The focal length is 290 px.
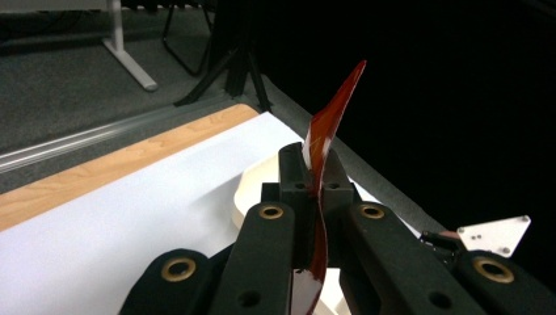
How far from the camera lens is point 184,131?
54.4 cm

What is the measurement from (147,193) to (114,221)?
0.06 meters

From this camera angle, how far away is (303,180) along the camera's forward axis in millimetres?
89

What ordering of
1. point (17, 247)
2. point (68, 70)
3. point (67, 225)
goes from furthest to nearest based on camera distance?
point (68, 70), point (67, 225), point (17, 247)

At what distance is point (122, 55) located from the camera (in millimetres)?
1574

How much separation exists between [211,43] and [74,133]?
2.553ft

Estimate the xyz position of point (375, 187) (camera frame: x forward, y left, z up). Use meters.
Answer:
(1.426, -0.489, -0.146)

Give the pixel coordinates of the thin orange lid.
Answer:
(331, 124)

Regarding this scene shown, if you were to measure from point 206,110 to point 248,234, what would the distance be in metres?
1.54

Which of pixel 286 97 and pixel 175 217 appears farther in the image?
pixel 286 97

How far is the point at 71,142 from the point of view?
1.14m

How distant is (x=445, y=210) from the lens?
4.239 ft

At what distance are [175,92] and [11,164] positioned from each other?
776 mm

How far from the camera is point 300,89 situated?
1606 millimetres

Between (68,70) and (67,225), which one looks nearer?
(67,225)

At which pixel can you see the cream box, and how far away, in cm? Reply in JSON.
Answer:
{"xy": [253, 190], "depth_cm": 43.0}

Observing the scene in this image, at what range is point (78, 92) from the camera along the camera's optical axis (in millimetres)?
1342

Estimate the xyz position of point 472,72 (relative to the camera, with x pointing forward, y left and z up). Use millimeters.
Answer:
(1004, -692, 302)

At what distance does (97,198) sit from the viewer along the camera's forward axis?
0.38m
